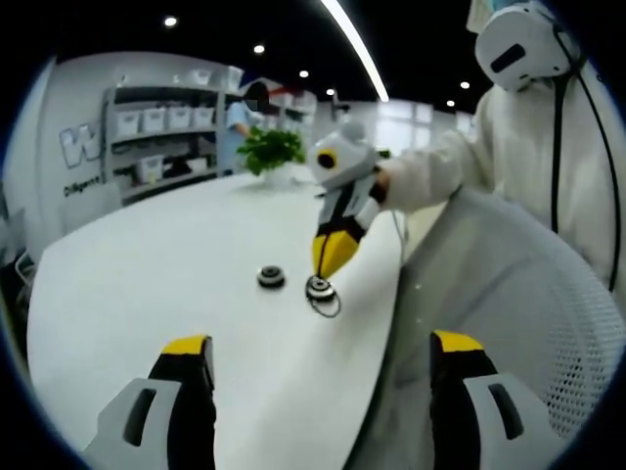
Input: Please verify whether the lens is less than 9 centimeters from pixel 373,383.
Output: No.
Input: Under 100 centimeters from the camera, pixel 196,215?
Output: Yes.
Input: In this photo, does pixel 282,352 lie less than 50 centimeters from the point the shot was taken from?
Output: Yes.
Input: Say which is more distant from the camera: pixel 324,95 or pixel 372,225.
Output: Pixel 324,95.
